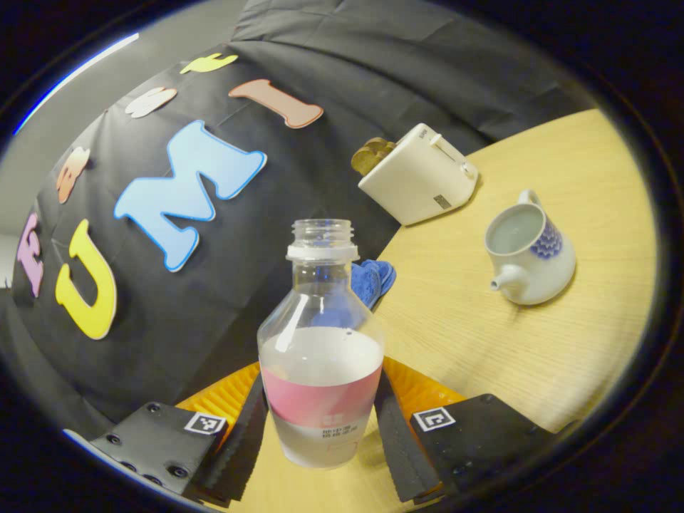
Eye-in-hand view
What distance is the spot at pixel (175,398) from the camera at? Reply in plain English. From the viewpoint of this photo, the spot at pixel (175,398) is 16.4 inches away.
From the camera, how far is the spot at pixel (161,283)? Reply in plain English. In camera coordinates, the spot at pixel (161,283) has a depth of 16.7 inches.
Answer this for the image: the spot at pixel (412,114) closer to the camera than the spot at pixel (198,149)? No.
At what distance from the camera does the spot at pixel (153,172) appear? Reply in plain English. Relative to the camera, the spot at pixel (153,172) sits at a depth of 16.2 inches.
